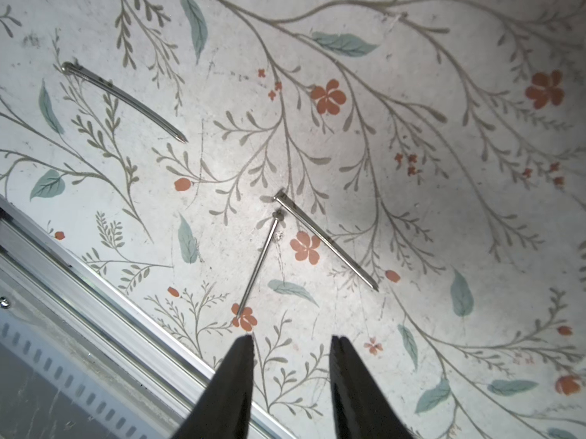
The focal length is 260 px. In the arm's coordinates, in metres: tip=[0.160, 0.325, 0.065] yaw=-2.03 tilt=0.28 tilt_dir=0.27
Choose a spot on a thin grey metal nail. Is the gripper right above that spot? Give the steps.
Thin grey metal nail: at (71, 68)
Where the gripper would land: (315, 270)
Offset right in the picture ≈ -0.134 m
Offset up in the picture ≈ 0.102 m
Picture right, in the arm's axes = (cos(yaw), sin(yaw)) = (cos(-2.03), sin(-2.03)) = (-0.443, -0.896)
Picture up, in the arm's axes = (-sin(yaw), cos(yaw)) = (0.896, -0.443)
Move = offset right × picture right + offset up × picture up = -0.134 × (-0.443, -0.896) + 0.102 × (0.896, -0.443) = (0.151, 0.075) m
New position = tip + move = (0.160, 0.325) + (0.151, 0.075) = (0.311, 0.400) m
Length of the move = √(0.151² + 0.075²) = 0.169 m
Lined up (within 0.02 m)? 0.169 ≥ 0.02, so no
